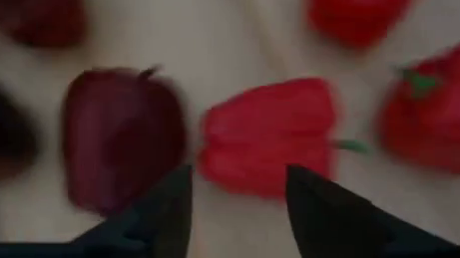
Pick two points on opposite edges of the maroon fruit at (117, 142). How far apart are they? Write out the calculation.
True span: about 6.1 cm
Edge pixels: (64, 142), (185, 142)
Span in pixels = 185 - 64 = 121 px
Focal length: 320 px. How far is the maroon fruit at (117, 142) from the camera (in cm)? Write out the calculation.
Depth = focal length * true span / span in pixels = 320 * 6.1 / 121 = 16.1 cm
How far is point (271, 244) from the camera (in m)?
0.197
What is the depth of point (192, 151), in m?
0.214
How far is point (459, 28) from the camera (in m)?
0.236
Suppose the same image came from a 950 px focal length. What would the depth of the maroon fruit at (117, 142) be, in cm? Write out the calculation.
Depth = focal length * true span / span in pixels = 950 * 6.1 / 121 = 47.9 cm
